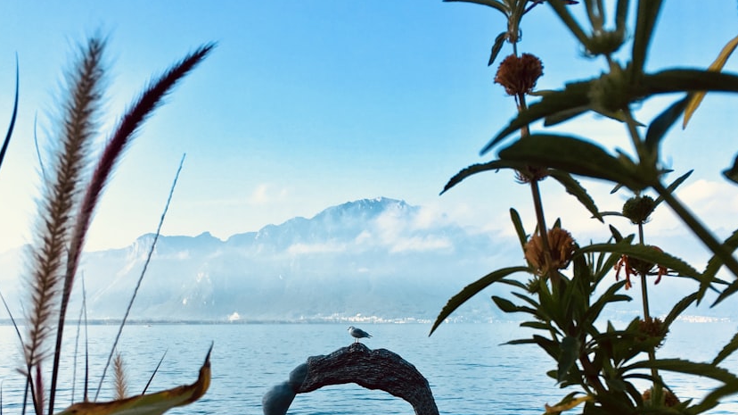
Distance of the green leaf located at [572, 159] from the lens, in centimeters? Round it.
56 centimeters
